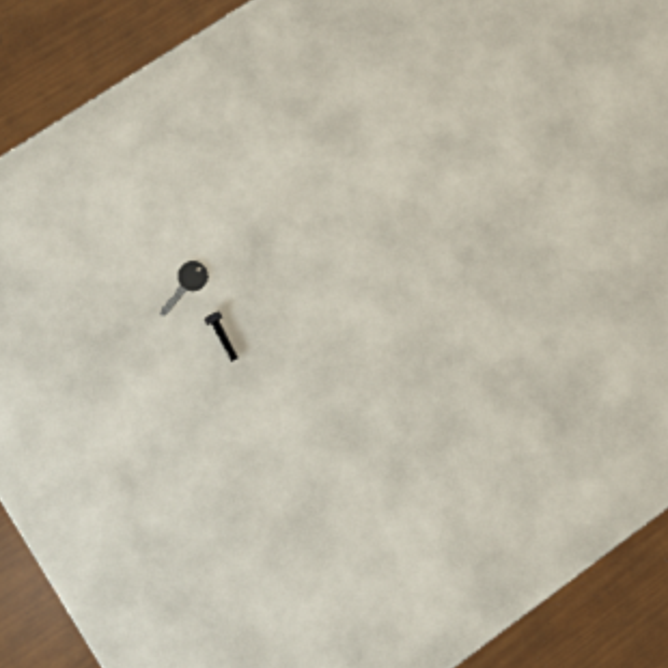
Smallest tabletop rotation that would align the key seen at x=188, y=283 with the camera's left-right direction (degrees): 61°
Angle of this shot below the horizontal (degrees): 83°
